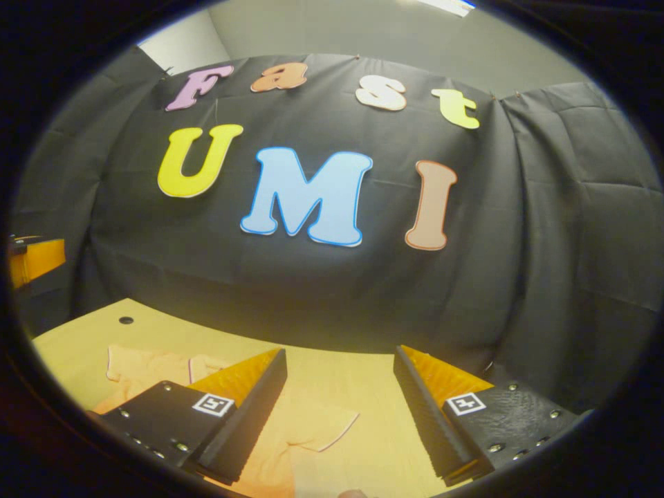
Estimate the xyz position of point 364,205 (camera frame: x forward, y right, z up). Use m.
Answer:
(0.601, 0.089, 0.139)

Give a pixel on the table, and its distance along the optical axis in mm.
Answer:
[375, 394], 390 mm

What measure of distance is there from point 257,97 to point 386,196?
2.077 ft

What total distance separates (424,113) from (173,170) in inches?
35.00

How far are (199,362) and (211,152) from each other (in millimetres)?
684

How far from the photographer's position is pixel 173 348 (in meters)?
0.40

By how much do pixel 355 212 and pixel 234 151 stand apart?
1.458ft

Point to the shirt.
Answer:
(153, 366)

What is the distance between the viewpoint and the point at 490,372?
0.53 meters

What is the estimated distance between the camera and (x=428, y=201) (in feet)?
1.94

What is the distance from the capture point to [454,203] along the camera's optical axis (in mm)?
594

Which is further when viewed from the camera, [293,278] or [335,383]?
[293,278]

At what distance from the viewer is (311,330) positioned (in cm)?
60.5

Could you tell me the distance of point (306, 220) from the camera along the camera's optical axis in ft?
1.98

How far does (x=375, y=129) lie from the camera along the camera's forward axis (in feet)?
1.94

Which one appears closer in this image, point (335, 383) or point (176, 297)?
point (335, 383)

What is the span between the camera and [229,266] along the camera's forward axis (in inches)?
23.21

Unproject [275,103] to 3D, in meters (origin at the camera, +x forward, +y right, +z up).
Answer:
(0.596, -0.202, 0.577)
